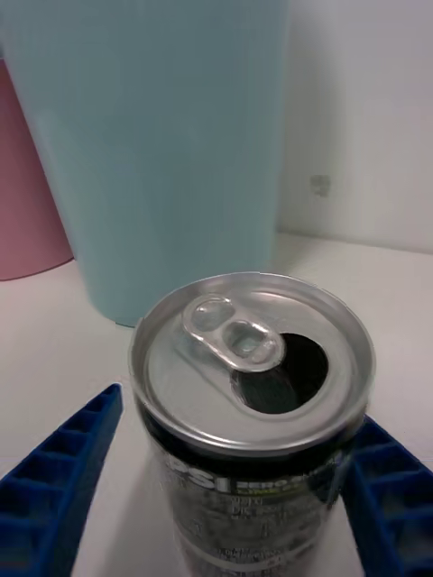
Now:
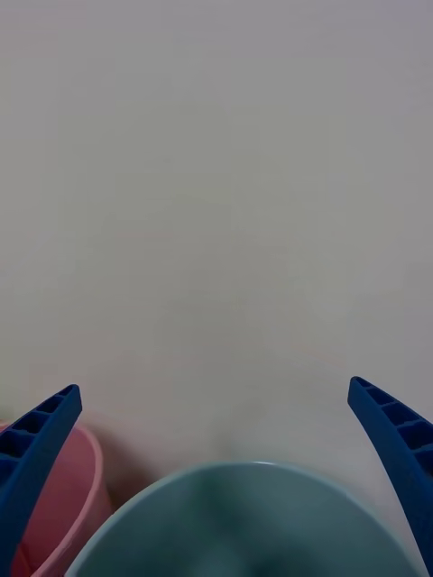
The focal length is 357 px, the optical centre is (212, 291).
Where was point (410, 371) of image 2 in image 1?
out of view
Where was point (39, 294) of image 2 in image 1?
out of view
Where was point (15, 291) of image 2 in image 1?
out of view
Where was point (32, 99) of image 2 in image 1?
out of view
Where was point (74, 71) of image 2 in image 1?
out of view
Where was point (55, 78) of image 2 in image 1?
out of view
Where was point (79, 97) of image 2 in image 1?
out of view
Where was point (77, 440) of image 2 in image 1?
out of view
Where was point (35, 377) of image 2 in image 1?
out of view
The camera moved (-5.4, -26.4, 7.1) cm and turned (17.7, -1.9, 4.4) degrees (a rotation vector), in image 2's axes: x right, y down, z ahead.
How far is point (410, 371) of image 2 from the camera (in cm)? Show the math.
In image 1: out of view, so can't triangulate
Depth by eye: about 18.6 cm
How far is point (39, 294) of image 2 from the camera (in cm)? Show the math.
In image 1: out of view, so can't triangulate
Depth by eye: about 24.5 cm
